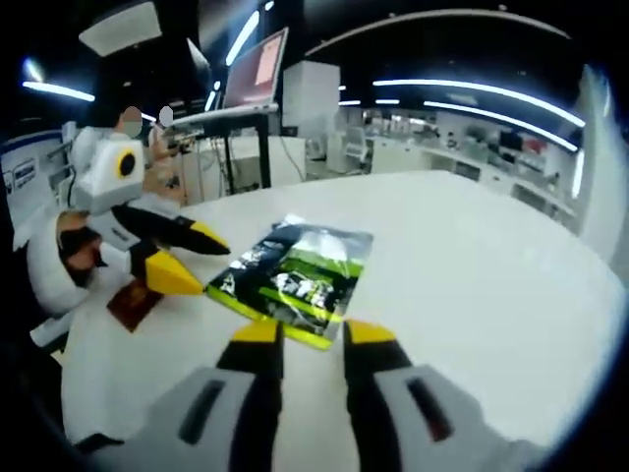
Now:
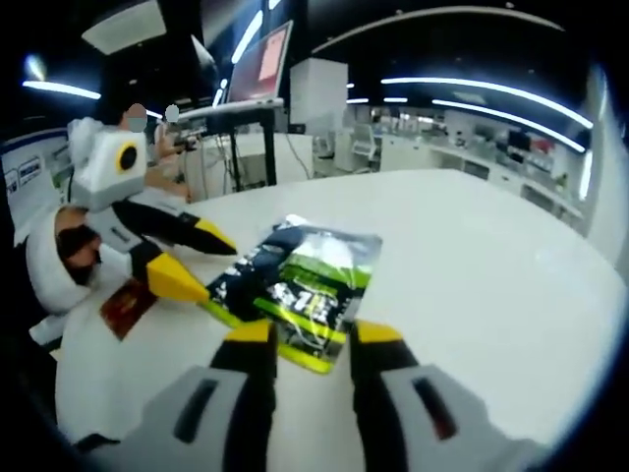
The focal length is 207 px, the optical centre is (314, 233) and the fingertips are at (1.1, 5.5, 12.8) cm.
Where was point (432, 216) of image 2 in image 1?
[422, 216]
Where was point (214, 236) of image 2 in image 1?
[208, 237]
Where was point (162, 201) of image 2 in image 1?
[159, 205]
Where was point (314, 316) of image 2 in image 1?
[314, 301]
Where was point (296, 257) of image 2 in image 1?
[295, 251]
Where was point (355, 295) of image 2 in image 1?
[349, 284]
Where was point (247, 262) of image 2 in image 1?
[250, 256]
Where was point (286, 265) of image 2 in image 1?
[286, 258]
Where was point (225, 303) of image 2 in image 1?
[234, 293]
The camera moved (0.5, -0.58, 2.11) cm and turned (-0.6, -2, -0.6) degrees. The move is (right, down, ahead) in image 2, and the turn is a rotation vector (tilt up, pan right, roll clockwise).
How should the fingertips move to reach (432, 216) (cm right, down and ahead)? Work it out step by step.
Same point in image 1: (422, 216)
Lens distortion: too large to triangulate
Depth ~ 28.8 cm
Right of the camera ~ 18.8 cm
Down from the camera ~ -2.6 cm
From the fingertips = (right, down, depth) - fingertips = (18.8, -2.6, 28.8) - (1.1, 5.5, 12.8) = (17.7, -8.1, 16.0) cm
Would closing now pinch that exact spot? no
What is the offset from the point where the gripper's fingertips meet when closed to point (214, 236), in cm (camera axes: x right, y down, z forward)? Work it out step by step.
Same point in image 1: (208, 237)
Lens distortion: small
With the camera's turn undone = (208, 237) rotated by (0.6, 2, 0.6) degrees = (217, 234)
Disparity in x = 217 - 214 = 3 px, too small to triangulate
Depth ~ 18.1 cm
Right of the camera ~ -9.5 cm
Down from the camera ~ 0.3 cm
From the fingertips = (right, down, depth) - fingertips = (-9.5, 0.3, 18.1) - (1.1, 5.5, 12.8) = (-10.6, -5.2, 5.3) cm
Would closing now pinch that exact spot? no
